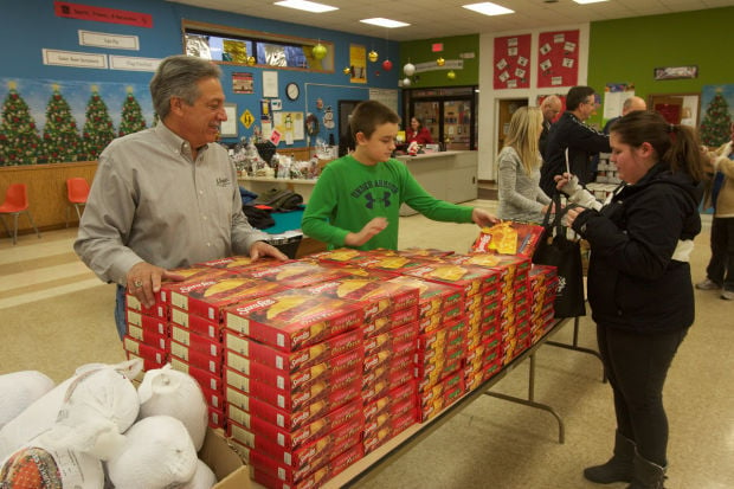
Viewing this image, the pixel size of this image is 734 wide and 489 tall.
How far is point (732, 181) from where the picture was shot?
15.6ft

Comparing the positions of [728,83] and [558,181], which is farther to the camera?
[728,83]

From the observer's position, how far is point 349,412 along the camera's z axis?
1.24 meters

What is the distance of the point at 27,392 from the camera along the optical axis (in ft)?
3.71

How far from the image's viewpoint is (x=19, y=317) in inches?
186

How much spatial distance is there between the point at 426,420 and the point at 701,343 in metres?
3.36

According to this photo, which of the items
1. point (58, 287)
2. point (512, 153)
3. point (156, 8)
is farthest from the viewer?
point (156, 8)

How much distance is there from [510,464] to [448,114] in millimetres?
12304

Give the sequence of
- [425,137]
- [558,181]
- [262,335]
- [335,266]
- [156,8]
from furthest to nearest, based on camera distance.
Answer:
1. [425,137]
2. [156,8]
3. [558,181]
4. [335,266]
5. [262,335]

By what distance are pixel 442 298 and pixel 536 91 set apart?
12.0m

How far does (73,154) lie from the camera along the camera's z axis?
855cm

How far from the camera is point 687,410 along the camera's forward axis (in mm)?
3045

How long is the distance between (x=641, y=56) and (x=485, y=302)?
11246mm

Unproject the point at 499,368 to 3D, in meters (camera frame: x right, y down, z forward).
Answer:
(0.45, 0.42, 1.87)

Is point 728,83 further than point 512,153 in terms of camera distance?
Yes

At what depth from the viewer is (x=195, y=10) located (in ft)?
32.3

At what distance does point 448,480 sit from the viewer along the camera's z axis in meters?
2.49

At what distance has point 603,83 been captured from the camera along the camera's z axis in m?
11.4

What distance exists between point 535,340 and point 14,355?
369 cm

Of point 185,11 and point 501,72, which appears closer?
point 185,11

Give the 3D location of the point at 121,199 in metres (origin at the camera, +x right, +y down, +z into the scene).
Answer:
(-0.78, -0.14, 1.74)

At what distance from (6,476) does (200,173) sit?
121 cm

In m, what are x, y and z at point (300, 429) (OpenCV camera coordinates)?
(-0.14, 0.38, 1.12)
